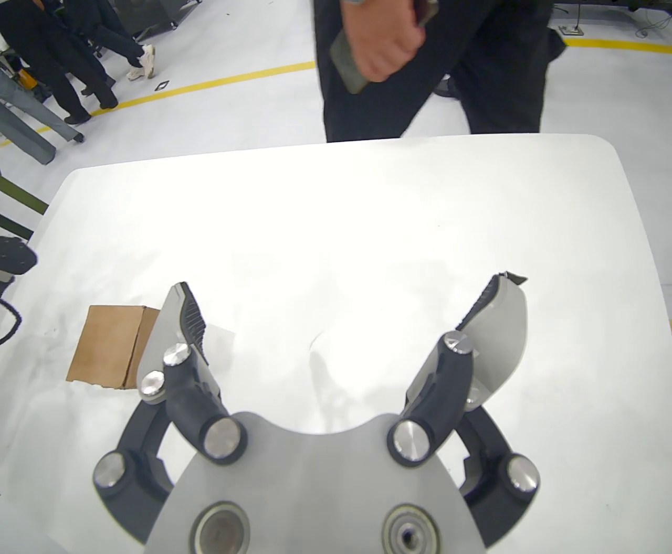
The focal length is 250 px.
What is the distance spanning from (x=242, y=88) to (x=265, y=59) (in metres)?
0.334

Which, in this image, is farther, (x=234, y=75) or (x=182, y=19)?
(x=182, y=19)

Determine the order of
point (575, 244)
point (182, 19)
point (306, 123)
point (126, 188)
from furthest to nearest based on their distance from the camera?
1. point (182, 19)
2. point (306, 123)
3. point (126, 188)
4. point (575, 244)

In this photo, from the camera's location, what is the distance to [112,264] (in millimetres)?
398

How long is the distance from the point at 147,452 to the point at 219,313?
26.4 cm

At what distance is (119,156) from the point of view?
5.513 ft

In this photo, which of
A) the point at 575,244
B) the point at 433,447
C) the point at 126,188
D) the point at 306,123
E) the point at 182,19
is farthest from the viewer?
the point at 182,19

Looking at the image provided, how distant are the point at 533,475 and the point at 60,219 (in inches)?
29.33

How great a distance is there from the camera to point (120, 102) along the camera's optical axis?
6.683 ft

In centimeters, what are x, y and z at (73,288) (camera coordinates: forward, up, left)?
(39.8, -4.3, 41.8)

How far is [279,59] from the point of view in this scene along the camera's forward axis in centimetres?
170.2

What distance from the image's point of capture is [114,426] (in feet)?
0.959

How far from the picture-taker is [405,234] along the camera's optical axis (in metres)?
0.304

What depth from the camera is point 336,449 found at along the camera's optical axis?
5.7cm

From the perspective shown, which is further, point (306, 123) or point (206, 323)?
point (306, 123)

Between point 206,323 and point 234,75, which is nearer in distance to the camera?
point 206,323

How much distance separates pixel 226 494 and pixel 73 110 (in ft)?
10.180

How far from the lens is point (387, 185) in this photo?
337mm

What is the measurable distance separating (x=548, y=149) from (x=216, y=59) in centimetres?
247.1

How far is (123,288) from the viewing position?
0.373 metres

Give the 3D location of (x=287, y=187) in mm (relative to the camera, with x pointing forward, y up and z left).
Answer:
(376, 114, 58)

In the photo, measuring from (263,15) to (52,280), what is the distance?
2.768m

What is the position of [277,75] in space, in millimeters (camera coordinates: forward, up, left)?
(1616, 1229, 311)
